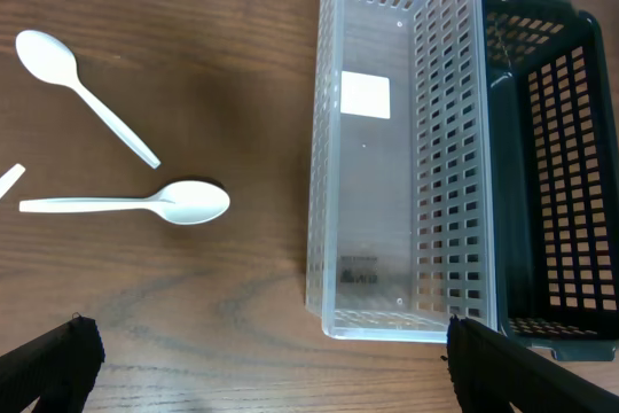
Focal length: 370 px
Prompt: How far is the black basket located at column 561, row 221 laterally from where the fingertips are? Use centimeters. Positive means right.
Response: 27.7

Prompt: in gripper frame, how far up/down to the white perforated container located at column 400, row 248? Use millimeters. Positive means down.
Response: 118

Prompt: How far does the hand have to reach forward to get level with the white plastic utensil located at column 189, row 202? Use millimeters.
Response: 215

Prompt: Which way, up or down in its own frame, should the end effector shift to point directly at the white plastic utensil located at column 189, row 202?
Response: down

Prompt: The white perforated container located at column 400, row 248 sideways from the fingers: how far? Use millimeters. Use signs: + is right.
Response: 124

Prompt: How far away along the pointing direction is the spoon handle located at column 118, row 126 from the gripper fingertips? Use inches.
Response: 9.7

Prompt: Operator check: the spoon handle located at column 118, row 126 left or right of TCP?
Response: left

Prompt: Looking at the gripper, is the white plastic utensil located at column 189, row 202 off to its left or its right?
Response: left

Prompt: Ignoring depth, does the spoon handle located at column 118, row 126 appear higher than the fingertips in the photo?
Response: yes

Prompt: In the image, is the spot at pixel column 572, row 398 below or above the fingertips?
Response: below

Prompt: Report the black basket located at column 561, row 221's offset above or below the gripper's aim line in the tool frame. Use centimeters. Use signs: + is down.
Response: 9.5

